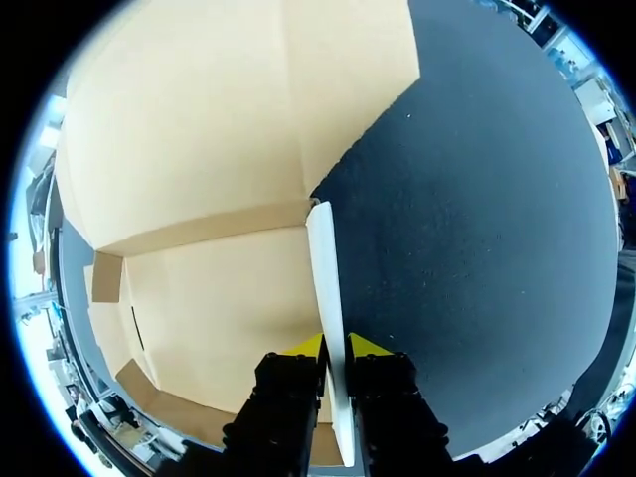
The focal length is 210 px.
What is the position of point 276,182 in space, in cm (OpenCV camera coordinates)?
(-2.9, -3.7, 10.0)

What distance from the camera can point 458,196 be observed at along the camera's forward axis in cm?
10.1

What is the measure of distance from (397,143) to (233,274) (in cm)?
11.7

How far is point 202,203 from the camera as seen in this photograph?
10.1cm

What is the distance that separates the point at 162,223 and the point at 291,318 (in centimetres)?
10.6

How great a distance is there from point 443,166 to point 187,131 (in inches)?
6.63

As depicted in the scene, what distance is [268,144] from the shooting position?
0.10 meters

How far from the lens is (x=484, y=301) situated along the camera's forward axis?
3.98 inches

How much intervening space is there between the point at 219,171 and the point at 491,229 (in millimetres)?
164

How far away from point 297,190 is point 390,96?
8.5 centimetres

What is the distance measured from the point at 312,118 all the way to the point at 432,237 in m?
0.09

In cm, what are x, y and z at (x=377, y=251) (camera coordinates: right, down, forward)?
(2.2, -0.1, 10.6)

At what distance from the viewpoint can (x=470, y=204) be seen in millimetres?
100

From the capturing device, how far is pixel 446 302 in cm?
10.3

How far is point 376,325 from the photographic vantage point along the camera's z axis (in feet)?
0.35

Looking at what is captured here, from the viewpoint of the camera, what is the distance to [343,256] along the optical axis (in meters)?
0.11

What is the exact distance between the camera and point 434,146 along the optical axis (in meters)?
0.10

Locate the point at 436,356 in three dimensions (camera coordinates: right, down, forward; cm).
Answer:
(6.2, 6.1, 10.4)
